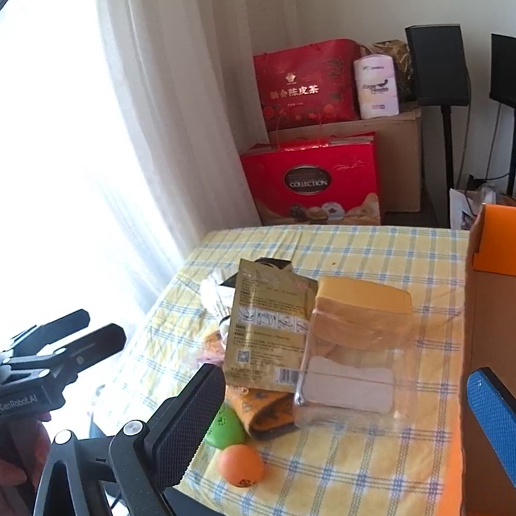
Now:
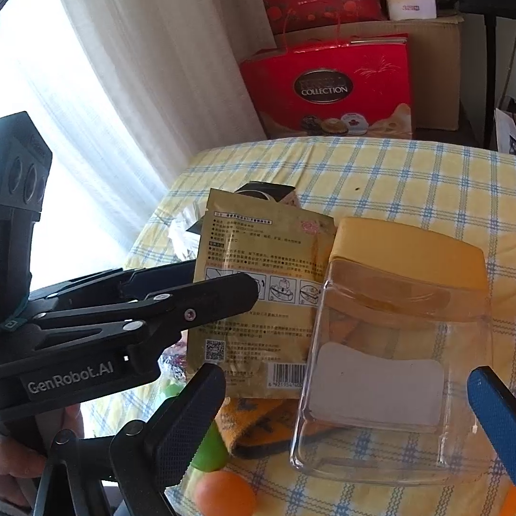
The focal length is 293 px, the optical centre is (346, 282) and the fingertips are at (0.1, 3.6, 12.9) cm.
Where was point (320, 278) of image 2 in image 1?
[309, 317]
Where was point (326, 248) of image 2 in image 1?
[312, 299]
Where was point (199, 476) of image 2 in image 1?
[220, 453]
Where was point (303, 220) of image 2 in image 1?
[298, 281]
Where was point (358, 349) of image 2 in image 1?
[335, 361]
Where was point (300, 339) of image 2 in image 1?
[296, 353]
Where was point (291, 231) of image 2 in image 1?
[290, 287]
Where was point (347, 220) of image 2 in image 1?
[325, 278]
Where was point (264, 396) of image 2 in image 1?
[273, 389]
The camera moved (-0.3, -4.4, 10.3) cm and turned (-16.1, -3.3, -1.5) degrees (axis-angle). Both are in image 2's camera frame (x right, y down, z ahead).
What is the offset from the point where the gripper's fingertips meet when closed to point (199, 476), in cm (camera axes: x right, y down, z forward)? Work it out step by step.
Same point in image 1: (220, 453)
Lens distortion: too large to triangulate
Depth: about 15.6 cm
Right of the camera: about -10.5 cm
Down from the camera: about 13.9 cm
Offset = (right, down, depth) - fingertips = (-10.5, 13.9, 15.6) - (0.1, 3.6, 12.9) = (-10.6, 10.3, 2.7) cm
Between the fingers? no
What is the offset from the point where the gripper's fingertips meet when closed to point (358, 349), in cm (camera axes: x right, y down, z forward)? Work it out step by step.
Same point in image 1: (335, 361)
Lens distortion: small
Without the rotation = (335, 361) rotated by (16.1, 3.3, 1.5) degrees = (351, 277)
Disparity in y = 277 - 349 = -72 px
Pixels from centre = 277 - 282 = -5 px
Depth = (focal length * move down - pixels from centre * move ahead) / disparity = (293 * (-4.4) - (-5) * 10.3) / (-72) = (-1289.2 - (-51.5)) / (-72) = -1237.7 / (-72) = 17.2 cm
Right of the camera = (x - centre x) * depth / focal length = (358 - 346) * 17.2 / 293 = 0.7 cm
Down from the camera = (y - centre y) * depth / focal length = (349 - 282) * 17.2 / 293 = 3.9 cm
Offset = (right, down, depth) - fingertips = (0.7, 3.9, 17.2) - (0.1, 3.6, 12.9) = (0.6, 0.3, 4.3) cm
Between the fingers? no
